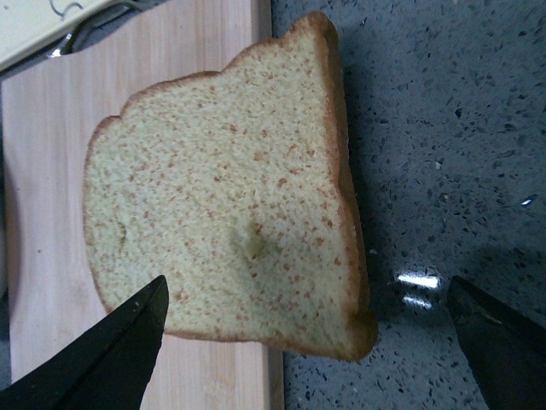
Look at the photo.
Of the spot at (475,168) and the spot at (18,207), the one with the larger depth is the spot at (18,207).
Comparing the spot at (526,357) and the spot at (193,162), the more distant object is the spot at (193,162).
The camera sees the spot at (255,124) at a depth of 12.1 cm.
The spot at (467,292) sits 9.3 cm from the camera.
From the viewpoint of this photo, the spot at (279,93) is 11.6 cm away.
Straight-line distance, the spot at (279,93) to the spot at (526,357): 9.9 cm.
